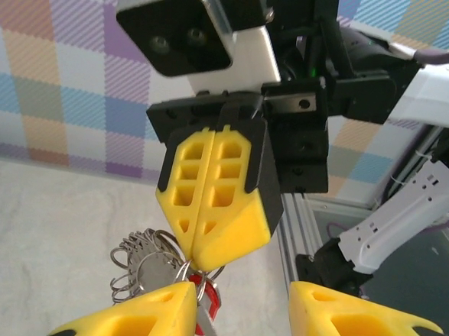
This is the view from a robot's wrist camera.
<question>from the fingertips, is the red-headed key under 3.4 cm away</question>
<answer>No</answer>
